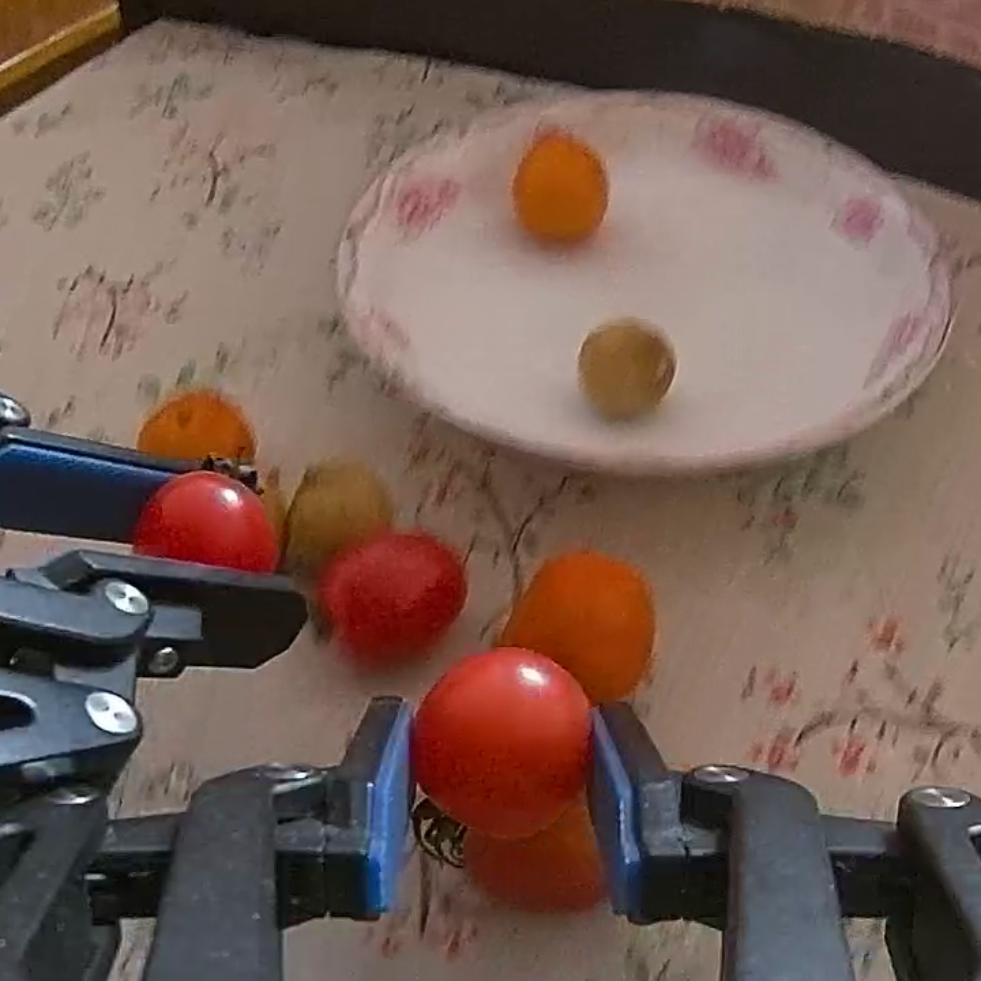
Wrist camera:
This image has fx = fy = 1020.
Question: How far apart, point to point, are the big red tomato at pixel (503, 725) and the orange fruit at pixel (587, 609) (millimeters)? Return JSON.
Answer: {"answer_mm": 81}

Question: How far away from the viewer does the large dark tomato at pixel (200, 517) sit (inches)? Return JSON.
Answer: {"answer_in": 6.8}

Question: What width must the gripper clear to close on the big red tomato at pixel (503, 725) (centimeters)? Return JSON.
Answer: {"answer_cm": 2.6}

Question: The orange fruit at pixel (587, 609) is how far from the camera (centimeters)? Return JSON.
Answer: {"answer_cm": 21.3}

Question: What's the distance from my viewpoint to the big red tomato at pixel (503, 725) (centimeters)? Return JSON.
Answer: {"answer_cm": 13.4}

